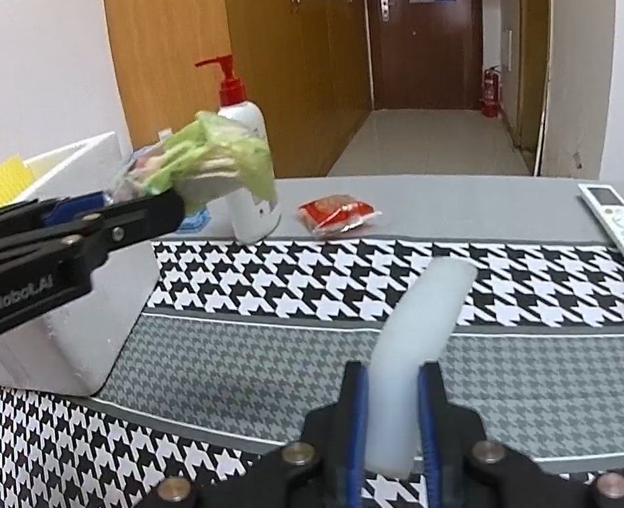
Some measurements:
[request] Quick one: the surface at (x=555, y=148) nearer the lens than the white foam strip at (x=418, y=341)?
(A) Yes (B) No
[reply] B
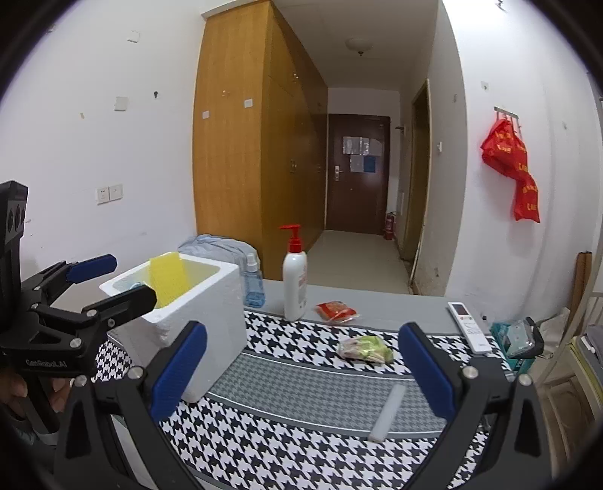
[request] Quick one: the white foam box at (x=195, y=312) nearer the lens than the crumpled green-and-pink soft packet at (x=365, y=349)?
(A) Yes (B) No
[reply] A
